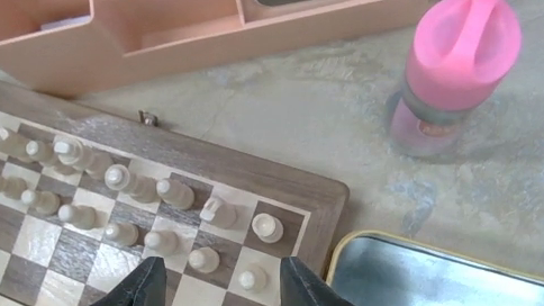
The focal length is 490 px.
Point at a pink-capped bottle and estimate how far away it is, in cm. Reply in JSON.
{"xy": [468, 39], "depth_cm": 18.9}
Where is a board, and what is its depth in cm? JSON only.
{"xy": [8, 270], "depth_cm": 33.8}
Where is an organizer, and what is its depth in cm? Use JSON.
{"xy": [189, 24], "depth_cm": 33.7}
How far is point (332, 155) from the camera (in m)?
0.327
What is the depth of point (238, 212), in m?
0.310
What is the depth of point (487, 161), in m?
0.307
